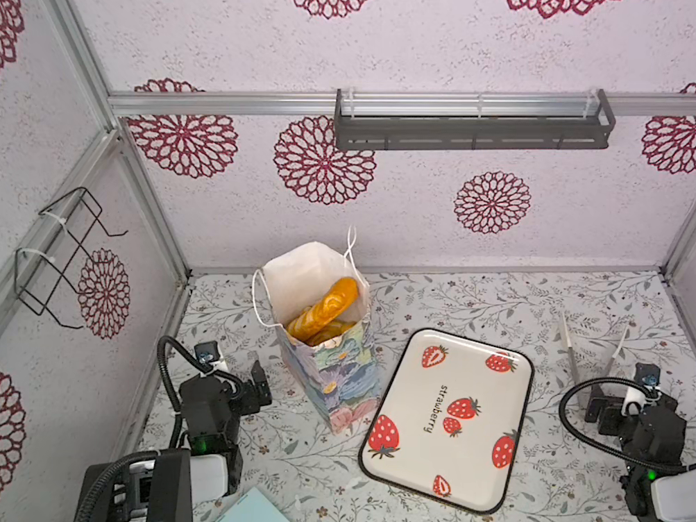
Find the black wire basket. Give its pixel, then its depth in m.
(51, 290), 0.761 m
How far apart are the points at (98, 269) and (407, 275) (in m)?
0.640
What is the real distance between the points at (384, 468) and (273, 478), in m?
0.198
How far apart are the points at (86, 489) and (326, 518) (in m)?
0.460
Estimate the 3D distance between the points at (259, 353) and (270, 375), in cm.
6.3
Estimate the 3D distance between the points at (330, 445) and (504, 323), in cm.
46.2
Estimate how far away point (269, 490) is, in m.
0.907
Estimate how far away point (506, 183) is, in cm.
111.4
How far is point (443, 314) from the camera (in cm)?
116.1
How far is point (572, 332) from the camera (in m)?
1.125
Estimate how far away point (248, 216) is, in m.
1.160
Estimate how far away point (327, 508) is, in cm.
88.7
